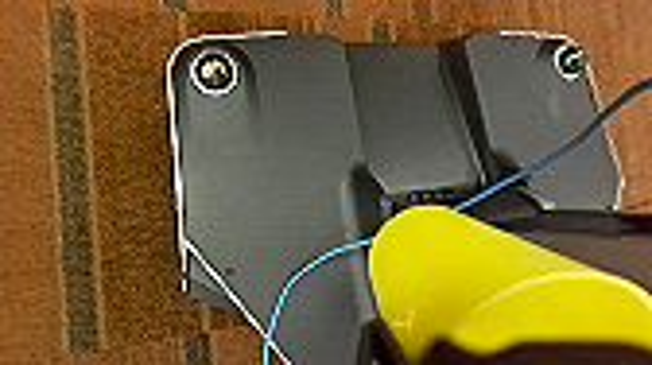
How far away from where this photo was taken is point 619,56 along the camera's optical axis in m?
0.97

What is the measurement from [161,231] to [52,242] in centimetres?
17.3

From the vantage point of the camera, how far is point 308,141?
1.388 feet

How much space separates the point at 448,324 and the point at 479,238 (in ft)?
0.18

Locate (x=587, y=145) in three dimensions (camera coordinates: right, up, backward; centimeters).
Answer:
(40.2, 5.7, -53.9)

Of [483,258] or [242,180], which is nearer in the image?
[483,258]

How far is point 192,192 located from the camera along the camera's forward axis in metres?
0.39

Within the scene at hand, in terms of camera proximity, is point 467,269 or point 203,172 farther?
point 203,172

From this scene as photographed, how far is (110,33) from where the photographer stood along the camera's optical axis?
642 millimetres

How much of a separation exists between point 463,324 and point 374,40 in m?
0.76

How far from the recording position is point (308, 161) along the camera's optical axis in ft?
1.37

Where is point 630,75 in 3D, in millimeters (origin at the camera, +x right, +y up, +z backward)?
(849, 298, -979)

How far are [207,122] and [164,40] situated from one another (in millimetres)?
367

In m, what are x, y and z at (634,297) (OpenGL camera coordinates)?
(0.099, -0.037, -0.113)

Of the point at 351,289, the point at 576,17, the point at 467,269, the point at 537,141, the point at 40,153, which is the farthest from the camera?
the point at 576,17

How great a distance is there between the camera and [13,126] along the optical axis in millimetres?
599

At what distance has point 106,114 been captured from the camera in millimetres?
632

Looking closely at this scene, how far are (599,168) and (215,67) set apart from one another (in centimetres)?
57.5

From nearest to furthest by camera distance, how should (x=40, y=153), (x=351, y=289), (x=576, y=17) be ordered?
1. (x=351, y=289)
2. (x=40, y=153)
3. (x=576, y=17)

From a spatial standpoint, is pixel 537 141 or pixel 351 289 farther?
pixel 537 141

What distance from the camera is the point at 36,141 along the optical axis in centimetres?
60.5

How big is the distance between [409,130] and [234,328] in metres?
0.48

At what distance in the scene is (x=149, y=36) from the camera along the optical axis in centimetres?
65.8
